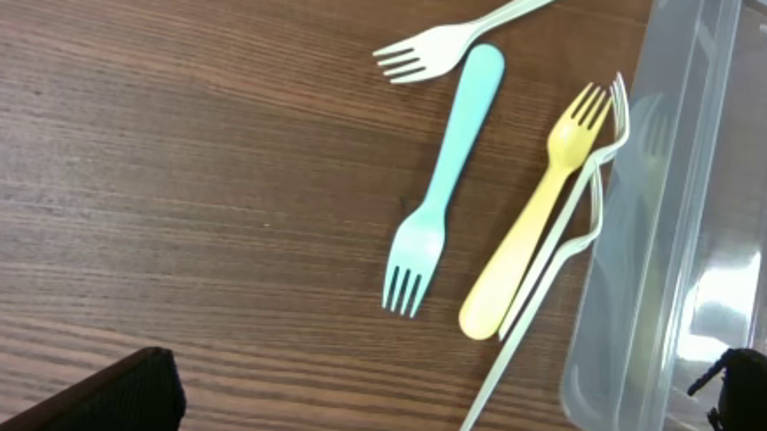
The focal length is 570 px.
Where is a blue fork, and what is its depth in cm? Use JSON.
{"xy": [419, 240], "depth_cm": 29.4}
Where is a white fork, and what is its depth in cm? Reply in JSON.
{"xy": [426, 53], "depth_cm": 32.0}
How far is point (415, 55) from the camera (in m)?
0.32
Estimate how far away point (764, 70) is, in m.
0.38
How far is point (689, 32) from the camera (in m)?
0.32
